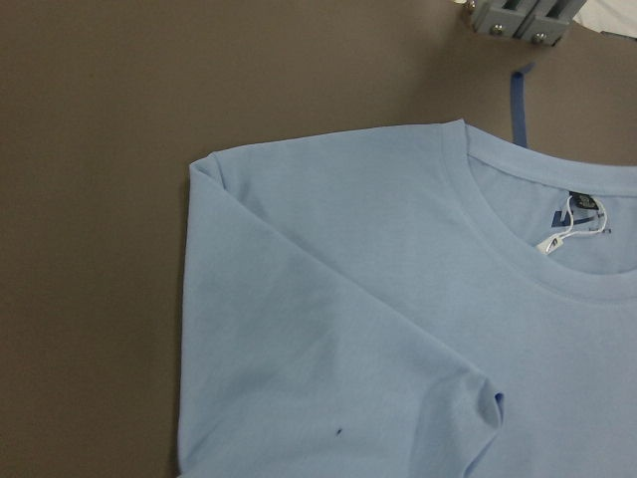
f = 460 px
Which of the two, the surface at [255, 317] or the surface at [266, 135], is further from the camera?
the surface at [266, 135]

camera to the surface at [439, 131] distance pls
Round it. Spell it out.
thirty centimetres

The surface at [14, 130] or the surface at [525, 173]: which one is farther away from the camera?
the surface at [525, 173]

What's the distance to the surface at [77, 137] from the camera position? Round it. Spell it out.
twenty-seven centimetres

